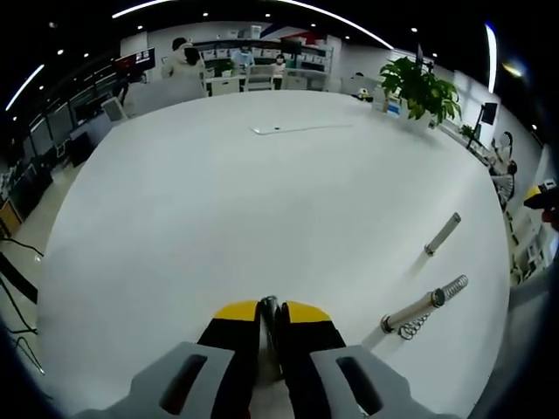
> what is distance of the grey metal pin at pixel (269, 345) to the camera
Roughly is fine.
4 inches.
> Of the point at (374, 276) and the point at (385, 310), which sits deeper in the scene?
The point at (374, 276).
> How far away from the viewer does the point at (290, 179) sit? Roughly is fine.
9 inches.
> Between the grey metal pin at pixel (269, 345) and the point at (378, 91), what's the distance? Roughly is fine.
40 inches.
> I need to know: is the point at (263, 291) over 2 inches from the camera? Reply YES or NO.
YES.
